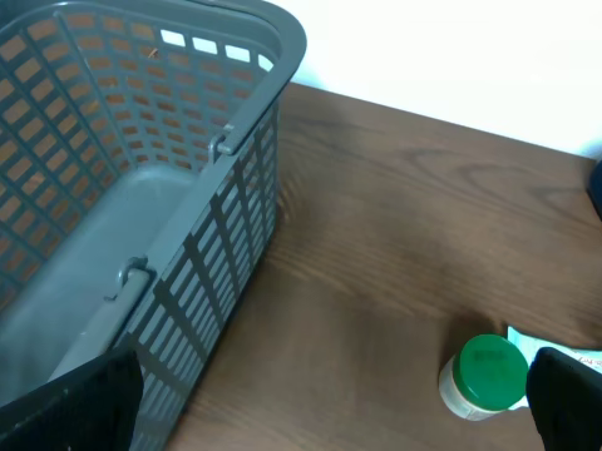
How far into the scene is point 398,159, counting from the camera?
61.8 cm.

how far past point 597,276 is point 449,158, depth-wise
12.0 cm.

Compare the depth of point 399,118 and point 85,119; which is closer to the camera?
Point 85,119.

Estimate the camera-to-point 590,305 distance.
47.6 cm.

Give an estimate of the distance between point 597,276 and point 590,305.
4.6 cm.

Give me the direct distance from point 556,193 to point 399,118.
26.7 cm.

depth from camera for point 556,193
57.0 cm.

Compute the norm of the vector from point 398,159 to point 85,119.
41.8 cm.

